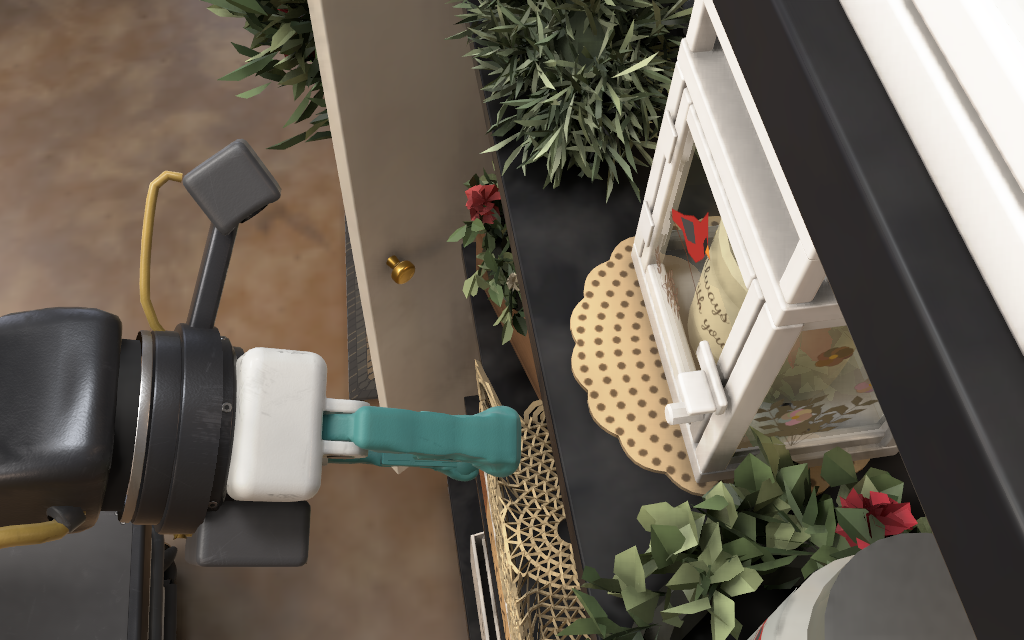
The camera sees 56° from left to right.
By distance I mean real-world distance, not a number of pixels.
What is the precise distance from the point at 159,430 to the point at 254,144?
5.716 ft

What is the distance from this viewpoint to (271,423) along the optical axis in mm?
298

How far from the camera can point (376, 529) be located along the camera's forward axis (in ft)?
4.956

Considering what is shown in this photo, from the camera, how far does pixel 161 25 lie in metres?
2.113

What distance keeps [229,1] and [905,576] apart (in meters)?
0.555

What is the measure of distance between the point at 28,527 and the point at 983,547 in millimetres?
258

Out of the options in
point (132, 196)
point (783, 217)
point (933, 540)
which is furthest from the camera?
point (132, 196)

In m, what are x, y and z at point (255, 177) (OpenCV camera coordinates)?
(-0.084, -0.047, 0.312)

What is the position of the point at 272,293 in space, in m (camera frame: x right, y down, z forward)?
(-0.437, -0.048, 1.743)

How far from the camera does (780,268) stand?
330 mm

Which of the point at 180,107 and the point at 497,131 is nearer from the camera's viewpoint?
the point at 497,131

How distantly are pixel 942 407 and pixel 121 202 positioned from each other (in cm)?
191.6

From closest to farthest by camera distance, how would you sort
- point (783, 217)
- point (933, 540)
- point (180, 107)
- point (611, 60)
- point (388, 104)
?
point (933, 540)
point (783, 217)
point (611, 60)
point (388, 104)
point (180, 107)

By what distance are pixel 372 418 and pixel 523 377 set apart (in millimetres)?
536

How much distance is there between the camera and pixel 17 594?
1.194 metres

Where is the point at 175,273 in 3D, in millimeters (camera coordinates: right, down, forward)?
(-619, -86, 1759)

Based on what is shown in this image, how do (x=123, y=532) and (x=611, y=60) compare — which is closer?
(x=611, y=60)

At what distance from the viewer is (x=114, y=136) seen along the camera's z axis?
76.13 inches

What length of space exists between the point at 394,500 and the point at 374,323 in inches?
25.23

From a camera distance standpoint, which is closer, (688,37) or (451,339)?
(688,37)

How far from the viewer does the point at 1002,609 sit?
0.378 ft

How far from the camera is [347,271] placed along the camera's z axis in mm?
1764

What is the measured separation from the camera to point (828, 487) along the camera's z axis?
0.452 metres
